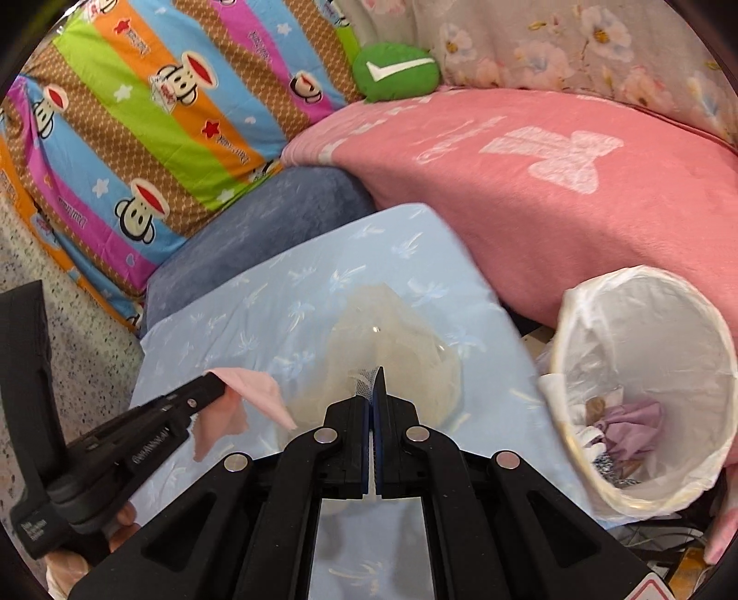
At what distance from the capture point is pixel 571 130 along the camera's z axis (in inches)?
14.61

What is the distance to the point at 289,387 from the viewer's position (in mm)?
298

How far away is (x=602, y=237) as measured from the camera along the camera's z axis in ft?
0.81

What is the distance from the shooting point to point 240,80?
0.65 m

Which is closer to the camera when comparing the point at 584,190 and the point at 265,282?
the point at 584,190

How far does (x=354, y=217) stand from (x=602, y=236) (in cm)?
64.2

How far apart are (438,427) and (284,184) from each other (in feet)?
2.72

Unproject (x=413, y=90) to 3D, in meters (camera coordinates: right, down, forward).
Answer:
(0.164, -0.861, 0.868)

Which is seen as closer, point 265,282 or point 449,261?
point 449,261

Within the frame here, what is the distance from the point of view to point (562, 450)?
162 millimetres

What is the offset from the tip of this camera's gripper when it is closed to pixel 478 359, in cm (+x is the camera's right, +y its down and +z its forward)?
(9.5, 0.8, 11.4)

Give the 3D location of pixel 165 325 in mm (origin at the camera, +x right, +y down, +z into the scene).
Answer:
(-474, 34, 534)

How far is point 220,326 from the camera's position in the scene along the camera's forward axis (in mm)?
425

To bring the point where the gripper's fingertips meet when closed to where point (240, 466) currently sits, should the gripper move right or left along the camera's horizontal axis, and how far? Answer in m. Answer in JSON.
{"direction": "left", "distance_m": 0.037}

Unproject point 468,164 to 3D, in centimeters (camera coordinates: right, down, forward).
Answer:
(15.1, -22.7, 38.6)

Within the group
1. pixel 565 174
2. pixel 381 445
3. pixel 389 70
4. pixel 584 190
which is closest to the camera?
pixel 381 445

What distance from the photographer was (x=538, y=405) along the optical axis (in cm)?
19.3

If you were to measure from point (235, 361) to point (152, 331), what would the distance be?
15.78 inches

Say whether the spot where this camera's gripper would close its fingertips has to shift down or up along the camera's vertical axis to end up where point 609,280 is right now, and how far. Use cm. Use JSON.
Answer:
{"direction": "up", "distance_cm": 6.6}

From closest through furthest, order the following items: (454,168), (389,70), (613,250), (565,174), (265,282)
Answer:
(613,250) → (565,174) → (454,168) → (265,282) → (389,70)

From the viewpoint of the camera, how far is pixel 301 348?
1.079ft

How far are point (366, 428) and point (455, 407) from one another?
0.16 metres

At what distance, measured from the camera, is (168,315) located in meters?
0.57

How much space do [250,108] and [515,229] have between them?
3.010 feet

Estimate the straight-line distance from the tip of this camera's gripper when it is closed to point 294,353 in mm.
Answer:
219

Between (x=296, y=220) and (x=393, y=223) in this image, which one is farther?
(x=296, y=220)

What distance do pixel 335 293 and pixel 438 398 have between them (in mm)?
203
